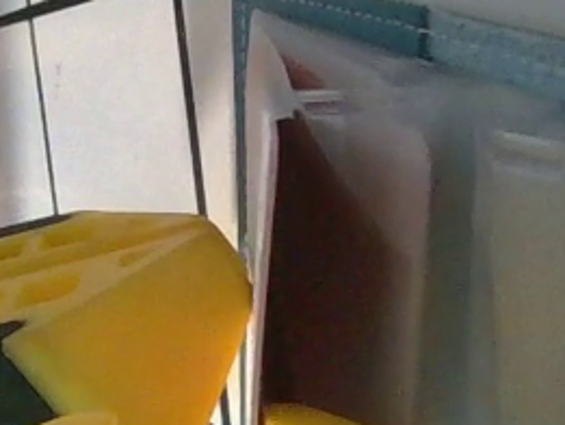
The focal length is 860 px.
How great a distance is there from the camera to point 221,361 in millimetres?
130

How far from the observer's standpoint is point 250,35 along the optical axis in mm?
146

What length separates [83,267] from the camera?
0.131 m

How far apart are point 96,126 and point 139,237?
0.284ft

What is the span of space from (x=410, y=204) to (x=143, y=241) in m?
0.049

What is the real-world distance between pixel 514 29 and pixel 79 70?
0.148 m

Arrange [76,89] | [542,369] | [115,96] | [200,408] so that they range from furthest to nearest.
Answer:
[76,89]
[115,96]
[200,408]
[542,369]

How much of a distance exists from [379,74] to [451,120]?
0.014 m

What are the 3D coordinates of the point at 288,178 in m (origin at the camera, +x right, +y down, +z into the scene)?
(0.001, -0.005, 0.119)

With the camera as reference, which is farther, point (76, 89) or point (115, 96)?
point (76, 89)

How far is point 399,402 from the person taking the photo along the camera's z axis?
116 millimetres

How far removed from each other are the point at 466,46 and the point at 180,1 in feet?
0.260

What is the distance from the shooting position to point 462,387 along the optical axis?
0.108 m

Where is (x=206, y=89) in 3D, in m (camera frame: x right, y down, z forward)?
(-0.015, -0.024, 0.164)

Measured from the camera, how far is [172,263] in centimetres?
12.7

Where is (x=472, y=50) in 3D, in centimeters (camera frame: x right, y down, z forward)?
(2.2, -1.9, 10.2)

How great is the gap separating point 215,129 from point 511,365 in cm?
8.1

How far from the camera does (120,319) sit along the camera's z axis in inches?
4.68

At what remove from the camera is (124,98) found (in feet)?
0.654

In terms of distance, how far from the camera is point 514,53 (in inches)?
3.81

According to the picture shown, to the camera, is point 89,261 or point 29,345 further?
point 89,261

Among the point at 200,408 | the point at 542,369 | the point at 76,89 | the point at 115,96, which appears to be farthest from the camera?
the point at 76,89
